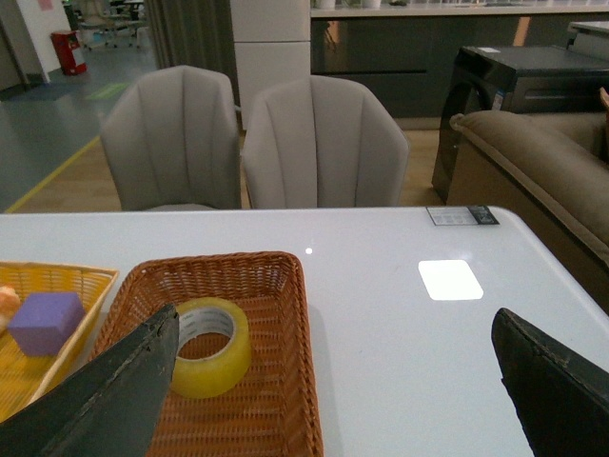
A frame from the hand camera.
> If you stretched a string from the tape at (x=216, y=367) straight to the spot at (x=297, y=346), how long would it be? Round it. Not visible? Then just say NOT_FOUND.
0.09 m
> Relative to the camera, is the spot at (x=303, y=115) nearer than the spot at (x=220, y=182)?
yes
